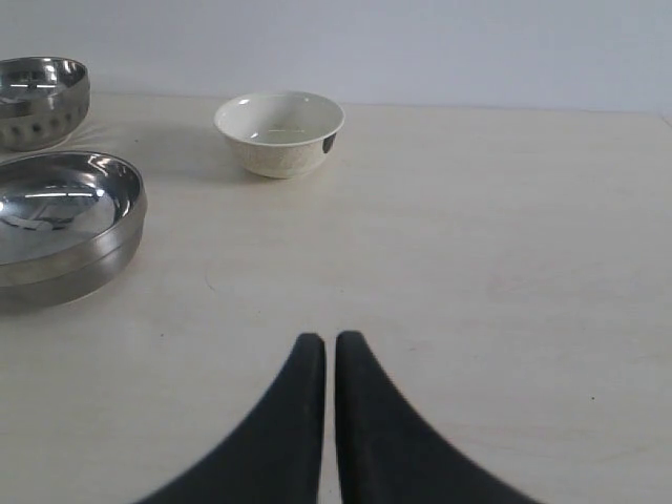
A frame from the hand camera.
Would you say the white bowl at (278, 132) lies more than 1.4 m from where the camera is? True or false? false
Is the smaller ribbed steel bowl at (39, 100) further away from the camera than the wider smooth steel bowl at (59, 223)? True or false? true
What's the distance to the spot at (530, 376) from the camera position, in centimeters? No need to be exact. 32 cm
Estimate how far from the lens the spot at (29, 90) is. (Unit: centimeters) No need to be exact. 59 cm
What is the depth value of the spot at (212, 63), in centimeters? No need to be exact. 64 cm
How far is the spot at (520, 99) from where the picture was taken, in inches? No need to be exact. 26 in
